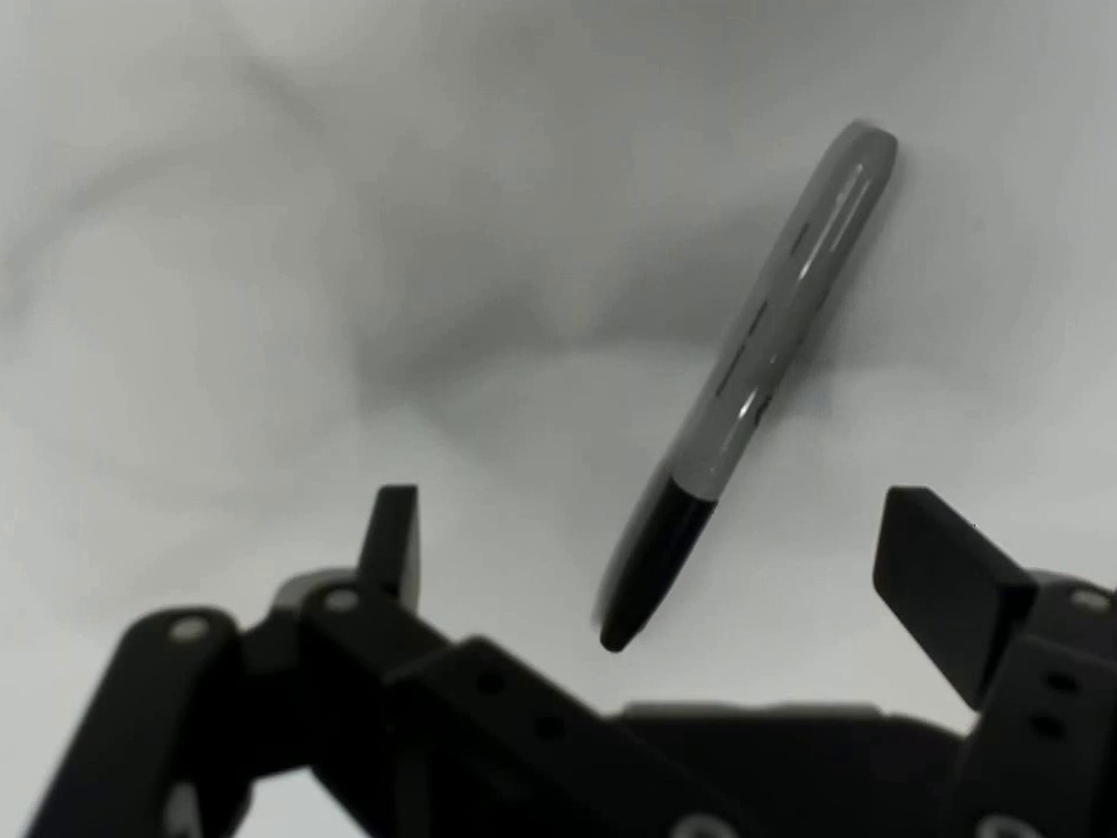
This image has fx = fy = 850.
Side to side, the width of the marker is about 1.5 centimeters.
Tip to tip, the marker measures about 13.8 centimeters.
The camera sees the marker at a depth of 18.2 centimeters.
